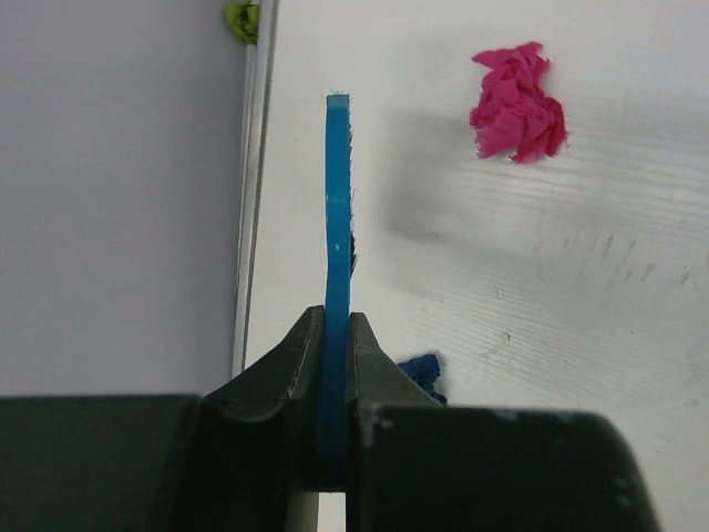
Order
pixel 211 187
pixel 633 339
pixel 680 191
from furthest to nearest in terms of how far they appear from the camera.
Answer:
1. pixel 211 187
2. pixel 633 339
3. pixel 680 191

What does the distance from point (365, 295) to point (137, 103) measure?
0.20 metres

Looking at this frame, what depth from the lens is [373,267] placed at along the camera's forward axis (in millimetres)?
291

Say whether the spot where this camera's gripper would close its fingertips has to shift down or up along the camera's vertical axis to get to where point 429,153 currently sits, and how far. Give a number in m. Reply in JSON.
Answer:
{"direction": "up", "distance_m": 0.086}

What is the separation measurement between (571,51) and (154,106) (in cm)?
25.9

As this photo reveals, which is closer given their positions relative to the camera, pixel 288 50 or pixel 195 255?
pixel 288 50

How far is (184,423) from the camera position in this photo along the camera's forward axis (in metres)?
0.03

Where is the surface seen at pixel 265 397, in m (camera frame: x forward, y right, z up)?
(0.074, -0.015, -0.022)

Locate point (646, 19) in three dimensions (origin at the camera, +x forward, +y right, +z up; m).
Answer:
(0.196, 0.134, 0.114)

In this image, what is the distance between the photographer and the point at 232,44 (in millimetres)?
338

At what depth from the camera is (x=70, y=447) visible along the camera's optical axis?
0.03 m

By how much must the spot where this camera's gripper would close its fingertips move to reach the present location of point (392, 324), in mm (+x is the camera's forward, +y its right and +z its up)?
(143, 32, -18)

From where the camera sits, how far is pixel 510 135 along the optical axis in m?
0.21

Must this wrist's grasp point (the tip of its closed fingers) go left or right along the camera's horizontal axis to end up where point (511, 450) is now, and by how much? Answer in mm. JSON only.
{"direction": "right", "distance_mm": 17}

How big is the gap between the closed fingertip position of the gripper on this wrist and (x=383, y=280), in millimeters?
143

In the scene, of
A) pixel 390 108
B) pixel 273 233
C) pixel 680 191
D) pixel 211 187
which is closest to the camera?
pixel 680 191

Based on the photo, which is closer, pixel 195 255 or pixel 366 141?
pixel 366 141

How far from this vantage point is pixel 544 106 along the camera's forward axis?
0.685ft

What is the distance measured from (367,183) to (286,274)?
0.10 m

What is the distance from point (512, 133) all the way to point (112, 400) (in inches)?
8.36

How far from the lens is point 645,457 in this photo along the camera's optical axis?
23.1 cm

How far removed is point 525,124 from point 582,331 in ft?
0.38

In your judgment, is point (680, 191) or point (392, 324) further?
point (392, 324)

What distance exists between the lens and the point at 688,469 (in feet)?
0.73

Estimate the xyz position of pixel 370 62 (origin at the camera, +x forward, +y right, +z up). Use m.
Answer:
(0.264, 0.011, 0.127)

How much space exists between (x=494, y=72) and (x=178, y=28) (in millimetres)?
218

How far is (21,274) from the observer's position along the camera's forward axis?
0.25 meters
